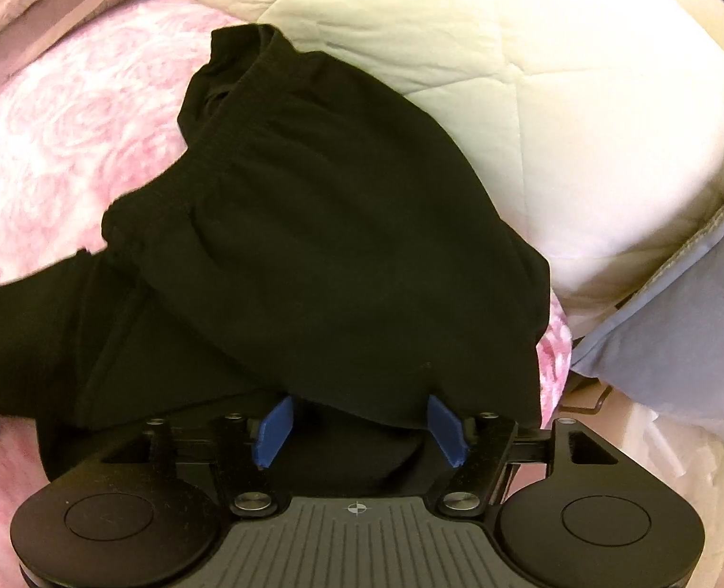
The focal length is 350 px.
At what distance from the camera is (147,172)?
26.7cm

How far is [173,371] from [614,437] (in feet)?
1.159

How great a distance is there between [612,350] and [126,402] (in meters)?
0.331

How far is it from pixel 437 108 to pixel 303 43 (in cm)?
18.2

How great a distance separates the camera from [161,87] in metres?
0.317

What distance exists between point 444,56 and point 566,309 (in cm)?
24.5

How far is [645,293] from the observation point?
197mm

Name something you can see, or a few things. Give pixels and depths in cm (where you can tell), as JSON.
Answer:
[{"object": "pink rose-patterned blanket", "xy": [73, 142], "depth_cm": 26.5}, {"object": "black garment", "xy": [320, 232]}, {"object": "grey-blue pillow", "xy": [681, 337]}, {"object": "cream quilt", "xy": [571, 128], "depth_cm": 21.2}]

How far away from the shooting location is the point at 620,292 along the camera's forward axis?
0.798 feet

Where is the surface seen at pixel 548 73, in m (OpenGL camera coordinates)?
(0.142, 0.170, -0.204)

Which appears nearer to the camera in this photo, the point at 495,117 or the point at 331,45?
the point at 495,117

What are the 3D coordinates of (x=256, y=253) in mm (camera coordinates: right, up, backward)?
(-59, 23, -190)

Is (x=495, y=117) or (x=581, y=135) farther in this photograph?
(x=495, y=117)

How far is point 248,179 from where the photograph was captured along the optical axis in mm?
205

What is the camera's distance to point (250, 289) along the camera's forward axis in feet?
0.603

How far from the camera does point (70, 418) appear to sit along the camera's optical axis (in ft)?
0.467

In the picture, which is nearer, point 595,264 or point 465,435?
point 465,435

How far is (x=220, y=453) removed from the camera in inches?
2.82
